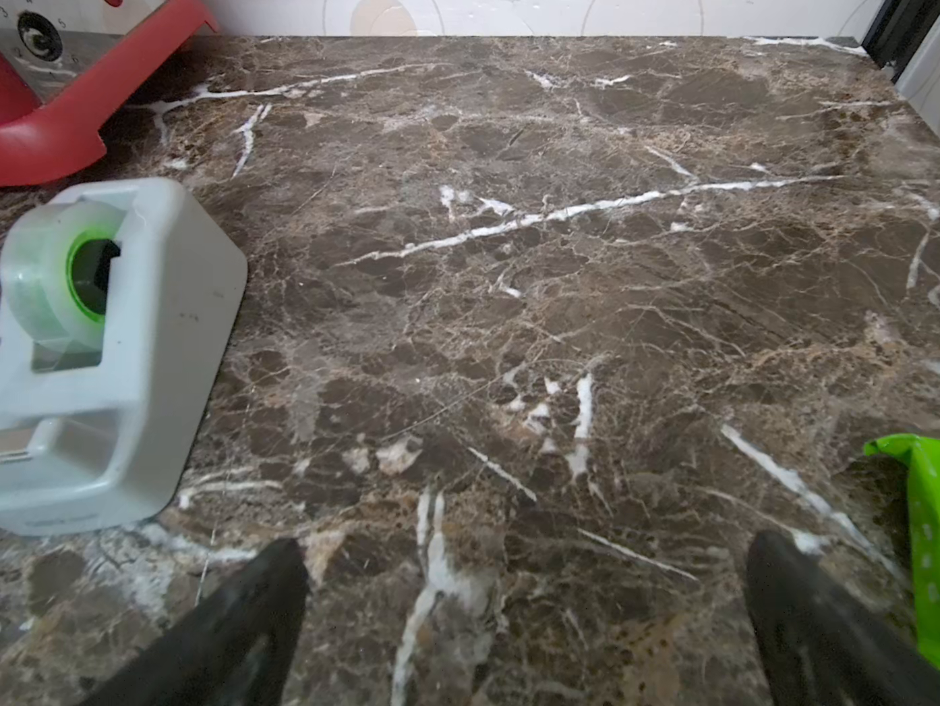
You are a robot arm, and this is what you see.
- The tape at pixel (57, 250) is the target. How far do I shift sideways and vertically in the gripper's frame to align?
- left: 15.3 cm, then up: 3.6 cm
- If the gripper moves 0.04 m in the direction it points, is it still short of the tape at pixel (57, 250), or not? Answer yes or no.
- yes
